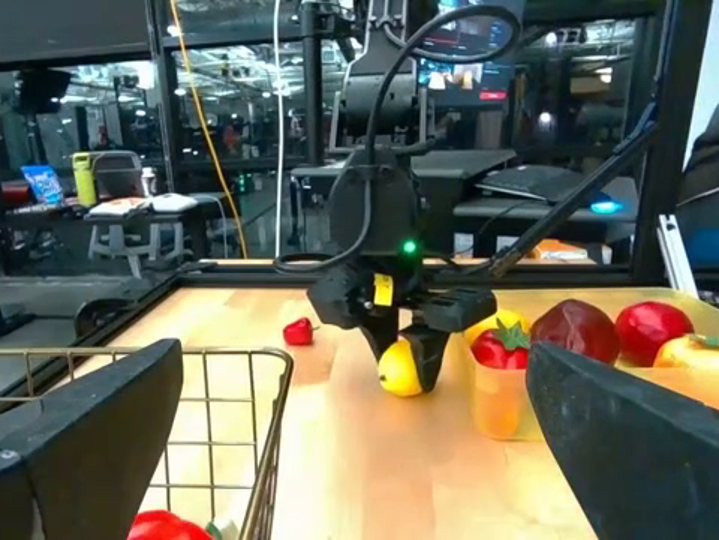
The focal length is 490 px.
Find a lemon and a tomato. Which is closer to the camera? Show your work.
Lemon: at (396, 362), depth ≈ 45.0 cm
Tomato: at (652, 323), depth ≈ 38.4 cm
Comparison: 38.4 < 45.0
Answer: tomato
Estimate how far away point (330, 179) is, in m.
1.21
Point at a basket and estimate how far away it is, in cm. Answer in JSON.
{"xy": [237, 380], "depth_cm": 50.7}
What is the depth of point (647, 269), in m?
0.70
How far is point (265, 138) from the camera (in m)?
3.40
